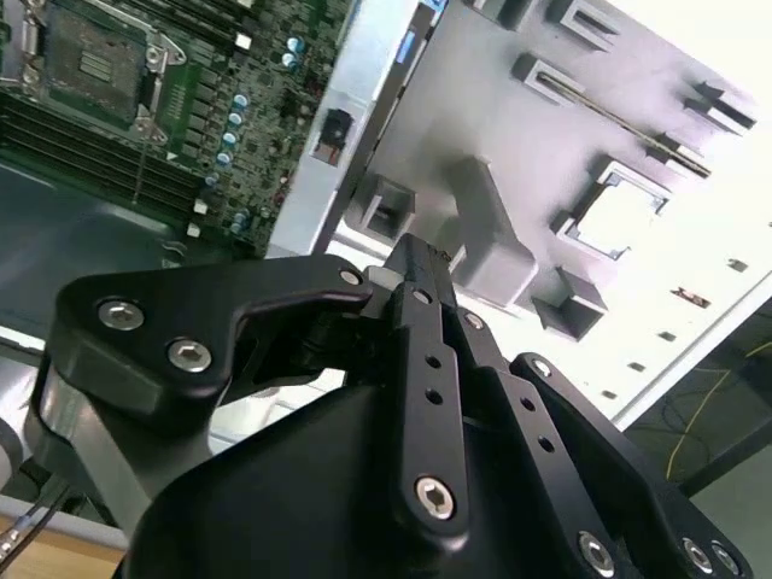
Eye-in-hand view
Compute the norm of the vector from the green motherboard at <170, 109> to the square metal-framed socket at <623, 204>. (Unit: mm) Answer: About 315mm.
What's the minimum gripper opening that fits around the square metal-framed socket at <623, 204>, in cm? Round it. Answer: Close to 6cm.
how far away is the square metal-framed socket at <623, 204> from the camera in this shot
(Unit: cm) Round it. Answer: I'd say 33cm.
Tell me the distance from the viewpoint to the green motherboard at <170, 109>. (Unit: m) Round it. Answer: 0.31m, roughly.
